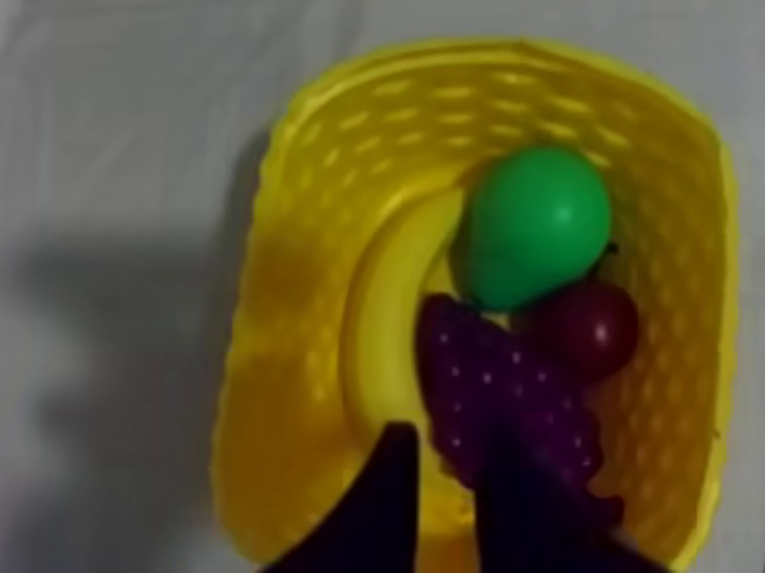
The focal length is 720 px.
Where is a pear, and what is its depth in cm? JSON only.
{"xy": [537, 225], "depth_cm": 31.1}
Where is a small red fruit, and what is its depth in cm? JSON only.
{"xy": [587, 328], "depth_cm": 31.2}
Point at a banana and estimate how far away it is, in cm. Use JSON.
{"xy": [393, 304], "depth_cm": 33.1}
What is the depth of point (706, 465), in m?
0.248
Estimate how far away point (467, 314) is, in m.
0.335
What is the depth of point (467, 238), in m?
0.341
